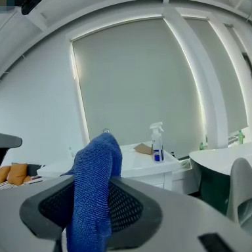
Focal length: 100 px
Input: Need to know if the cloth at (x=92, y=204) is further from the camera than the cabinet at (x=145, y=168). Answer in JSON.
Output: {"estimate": false}
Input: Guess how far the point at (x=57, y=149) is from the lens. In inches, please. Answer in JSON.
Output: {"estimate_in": 43.0}
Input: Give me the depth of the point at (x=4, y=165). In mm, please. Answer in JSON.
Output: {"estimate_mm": 1036}
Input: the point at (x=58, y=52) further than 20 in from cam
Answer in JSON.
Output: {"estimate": true}
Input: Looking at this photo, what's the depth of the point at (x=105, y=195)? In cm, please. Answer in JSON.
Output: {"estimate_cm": 8.4}
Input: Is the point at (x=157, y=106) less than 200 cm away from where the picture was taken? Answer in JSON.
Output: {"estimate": true}
